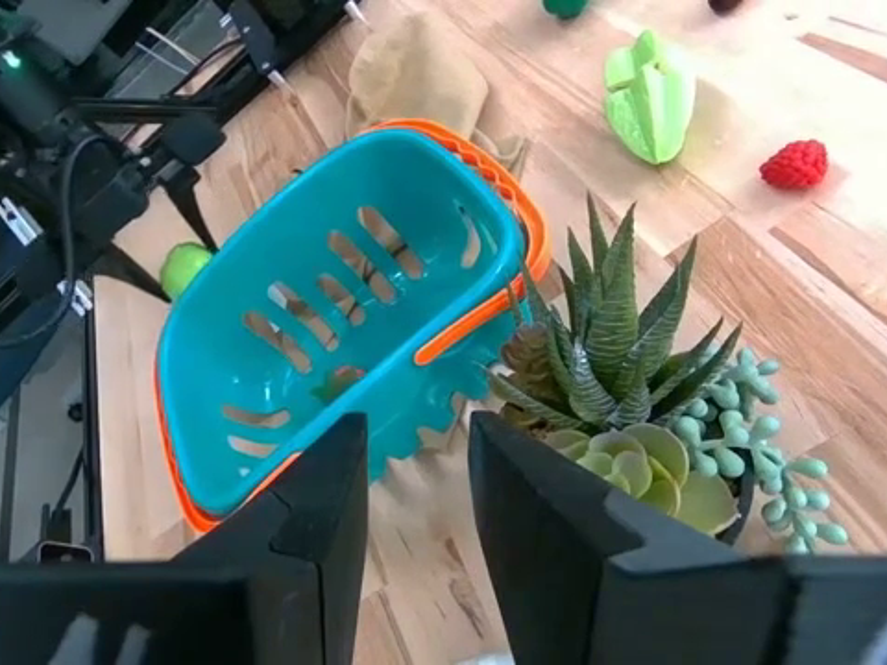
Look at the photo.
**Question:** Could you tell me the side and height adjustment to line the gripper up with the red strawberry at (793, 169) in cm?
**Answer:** 19.8 centimetres right; 2.9 centimetres up

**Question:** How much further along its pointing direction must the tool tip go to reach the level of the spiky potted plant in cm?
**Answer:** 9.5 centimetres

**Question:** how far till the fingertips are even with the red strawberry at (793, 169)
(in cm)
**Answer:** 20.5 centimetres

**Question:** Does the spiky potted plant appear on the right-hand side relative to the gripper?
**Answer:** Yes

